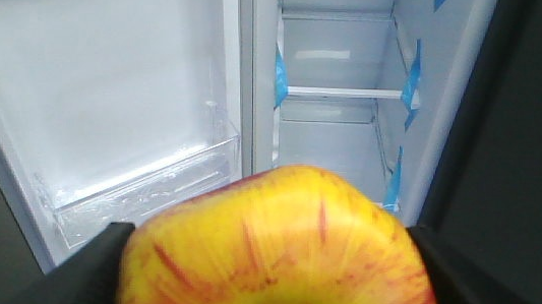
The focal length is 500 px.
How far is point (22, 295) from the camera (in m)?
0.09
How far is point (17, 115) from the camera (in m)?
0.59
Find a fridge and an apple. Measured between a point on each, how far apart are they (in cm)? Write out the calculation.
Fridge: pixel (149, 57), depth ≈ 65.9 cm
Apple: pixel (275, 284), depth ≈ 8.9 cm
Offset across the image ≈ 20.6 cm
Depth offset = 65.9 − 8.9 = 57.0 cm
Distance = √(offset across the image² + depth offset²) = √(20.6² + 57.0²) = 60.6 cm
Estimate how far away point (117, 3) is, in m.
0.59
